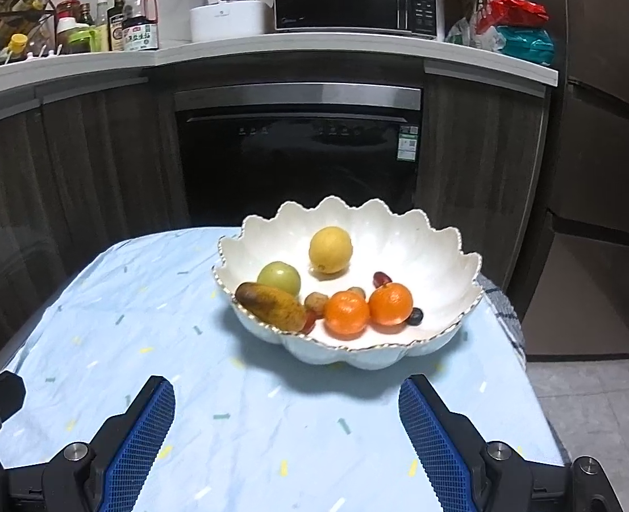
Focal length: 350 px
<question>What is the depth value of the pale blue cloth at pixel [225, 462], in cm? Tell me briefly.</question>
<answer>Maybe 22 cm.</answer>
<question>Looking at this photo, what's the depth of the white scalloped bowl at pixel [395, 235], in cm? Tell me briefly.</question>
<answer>46 cm or so.</answer>
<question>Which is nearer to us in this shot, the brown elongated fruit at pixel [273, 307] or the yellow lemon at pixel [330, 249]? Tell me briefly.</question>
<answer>the brown elongated fruit</answer>
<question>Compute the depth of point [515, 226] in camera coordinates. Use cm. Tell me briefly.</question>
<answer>I'd estimate 84 cm.</answer>
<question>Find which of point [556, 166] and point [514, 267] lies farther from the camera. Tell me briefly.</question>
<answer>The farther one is point [514, 267].</answer>
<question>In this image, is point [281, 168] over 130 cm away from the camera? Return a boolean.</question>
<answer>false</answer>
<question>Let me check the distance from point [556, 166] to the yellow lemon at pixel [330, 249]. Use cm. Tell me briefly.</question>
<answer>Roughly 66 cm in a straight line.</answer>
